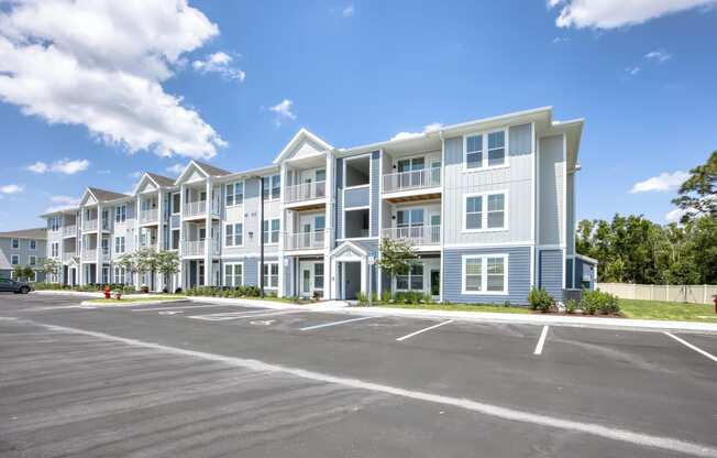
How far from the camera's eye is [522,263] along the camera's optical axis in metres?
19.6

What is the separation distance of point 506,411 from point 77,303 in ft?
95.8

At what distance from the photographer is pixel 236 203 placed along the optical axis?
106 ft

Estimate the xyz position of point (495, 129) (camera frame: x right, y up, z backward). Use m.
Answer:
(7.31, 5.31, -20.72)

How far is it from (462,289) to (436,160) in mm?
8068

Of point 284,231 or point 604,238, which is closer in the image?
point 284,231

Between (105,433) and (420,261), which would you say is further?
(420,261)

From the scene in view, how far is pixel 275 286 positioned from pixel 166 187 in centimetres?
1619

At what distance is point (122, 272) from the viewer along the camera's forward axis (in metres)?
41.3

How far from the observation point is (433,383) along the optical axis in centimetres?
678

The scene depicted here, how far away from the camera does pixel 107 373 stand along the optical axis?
7.35m

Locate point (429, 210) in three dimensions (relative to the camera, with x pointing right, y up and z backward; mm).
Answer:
(4410, 1128, -24125)

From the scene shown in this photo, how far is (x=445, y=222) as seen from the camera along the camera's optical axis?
2183 cm

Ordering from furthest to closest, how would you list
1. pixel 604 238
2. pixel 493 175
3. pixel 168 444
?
pixel 604 238, pixel 493 175, pixel 168 444

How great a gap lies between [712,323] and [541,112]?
36.3 feet

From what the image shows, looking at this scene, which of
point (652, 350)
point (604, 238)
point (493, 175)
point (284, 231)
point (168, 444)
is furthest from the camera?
point (604, 238)

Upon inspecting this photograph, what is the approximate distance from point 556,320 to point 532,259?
5.08 meters

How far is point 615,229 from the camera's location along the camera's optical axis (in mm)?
43156

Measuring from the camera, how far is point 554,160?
21.2 metres

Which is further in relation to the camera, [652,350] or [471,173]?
[471,173]

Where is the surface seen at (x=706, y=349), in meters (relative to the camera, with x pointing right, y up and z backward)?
(8.97, -3.10, -10.00)

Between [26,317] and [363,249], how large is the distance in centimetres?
1680

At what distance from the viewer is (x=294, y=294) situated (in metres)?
27.7
